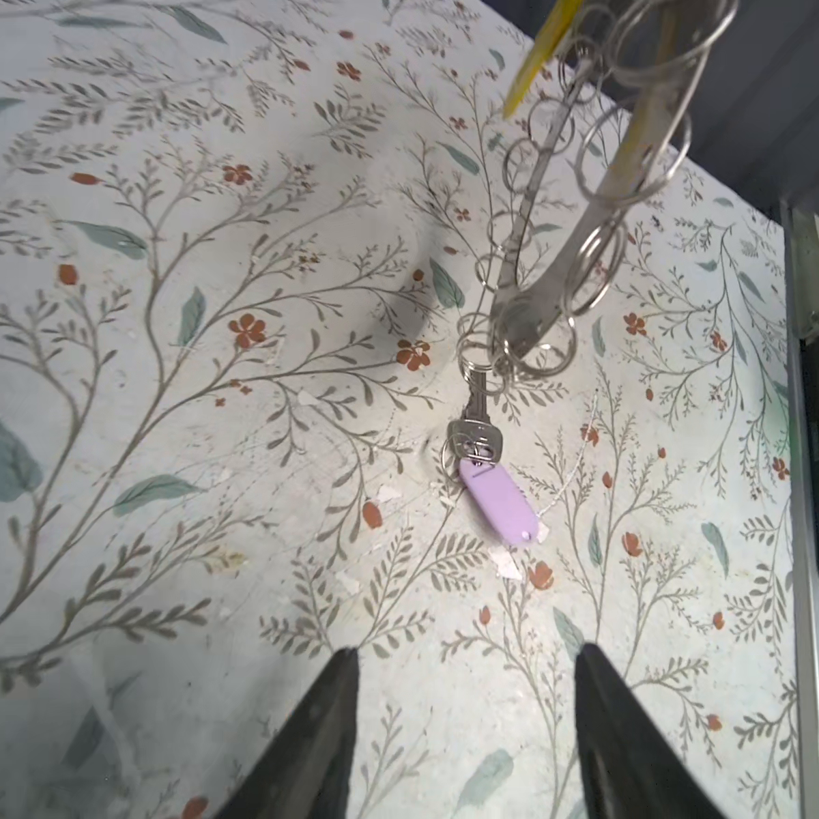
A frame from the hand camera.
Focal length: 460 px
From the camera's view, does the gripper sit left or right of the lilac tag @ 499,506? Left.
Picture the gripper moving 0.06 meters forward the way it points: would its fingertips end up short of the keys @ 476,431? Yes.
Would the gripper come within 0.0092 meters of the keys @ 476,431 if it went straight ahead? No.
